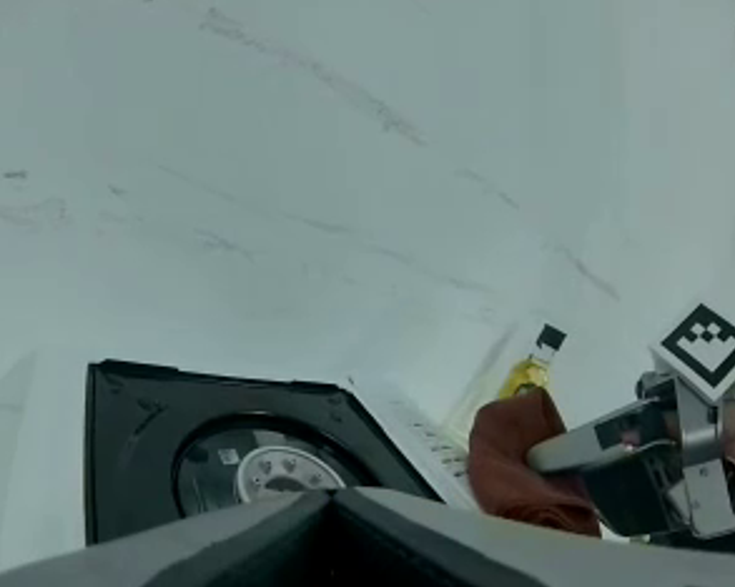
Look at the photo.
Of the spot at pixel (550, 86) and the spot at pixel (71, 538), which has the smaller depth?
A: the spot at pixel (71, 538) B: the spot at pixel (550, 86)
A
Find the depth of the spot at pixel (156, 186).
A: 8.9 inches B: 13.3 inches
A
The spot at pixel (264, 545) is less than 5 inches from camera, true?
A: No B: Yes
B
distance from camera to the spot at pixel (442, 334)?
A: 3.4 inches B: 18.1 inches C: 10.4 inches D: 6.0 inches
B
